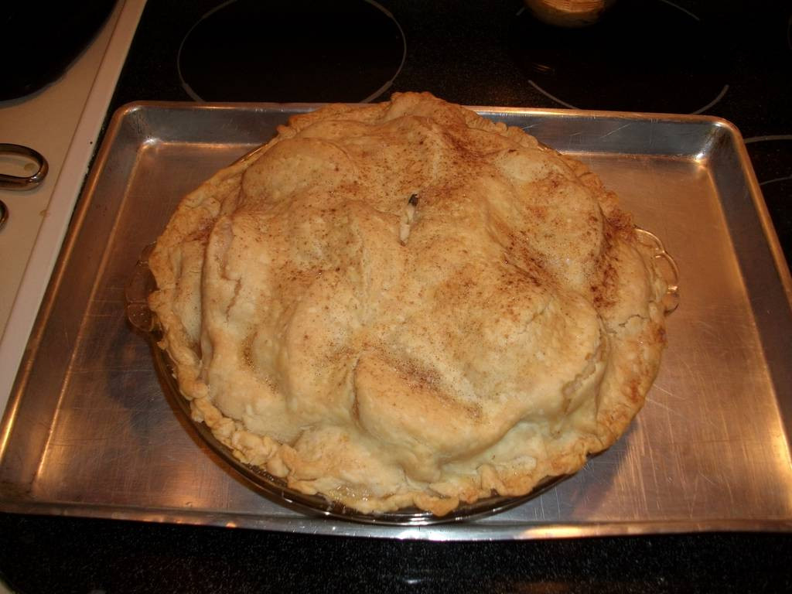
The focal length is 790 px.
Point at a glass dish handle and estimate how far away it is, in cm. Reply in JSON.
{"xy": [663, 267], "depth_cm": 49.4}
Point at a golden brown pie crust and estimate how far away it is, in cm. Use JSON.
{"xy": [407, 307], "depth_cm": 41.0}
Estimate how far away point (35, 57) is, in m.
0.612
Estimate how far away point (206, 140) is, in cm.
60.7
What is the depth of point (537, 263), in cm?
43.4
